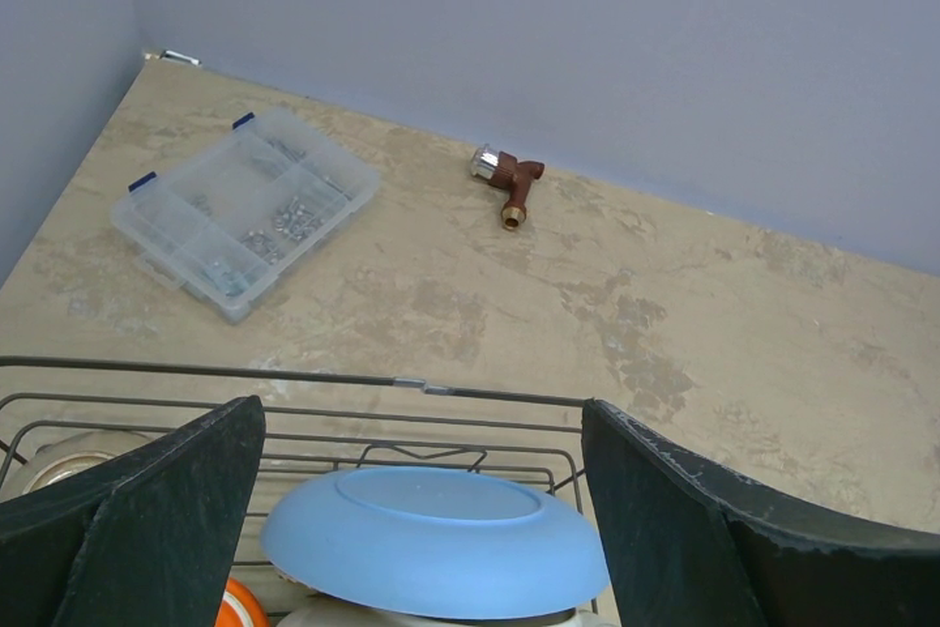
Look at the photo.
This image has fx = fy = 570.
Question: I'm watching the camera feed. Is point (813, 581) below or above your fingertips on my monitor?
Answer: below

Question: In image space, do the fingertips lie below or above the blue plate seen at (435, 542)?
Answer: above

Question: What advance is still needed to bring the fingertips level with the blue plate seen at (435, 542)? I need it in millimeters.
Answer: 13 mm

